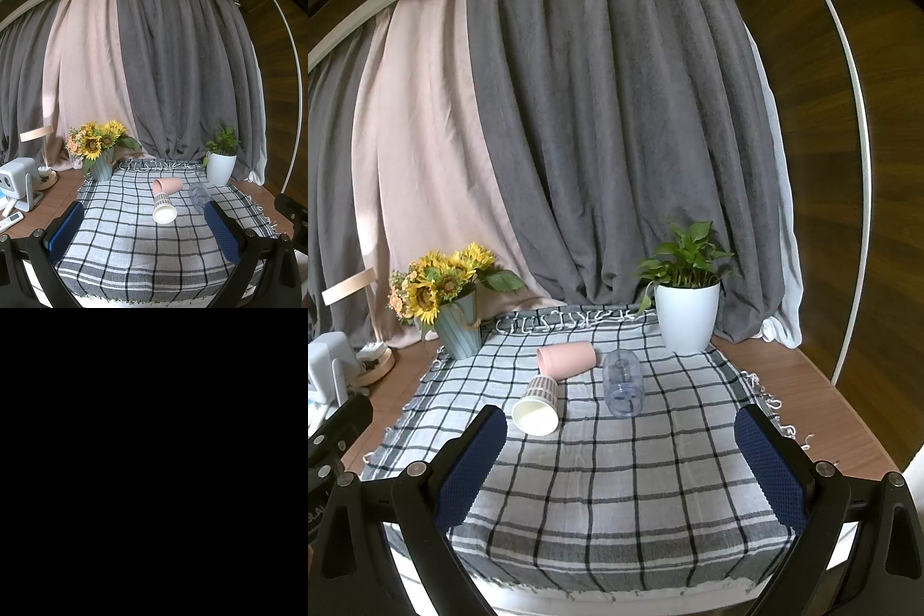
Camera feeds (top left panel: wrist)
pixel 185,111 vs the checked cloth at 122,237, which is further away pixel 185,111
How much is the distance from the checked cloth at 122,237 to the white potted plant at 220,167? ~47.6 cm
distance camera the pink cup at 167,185 ~53.4 cm
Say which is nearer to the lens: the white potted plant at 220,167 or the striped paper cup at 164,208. the striped paper cup
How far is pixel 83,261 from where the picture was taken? ~25.7 cm
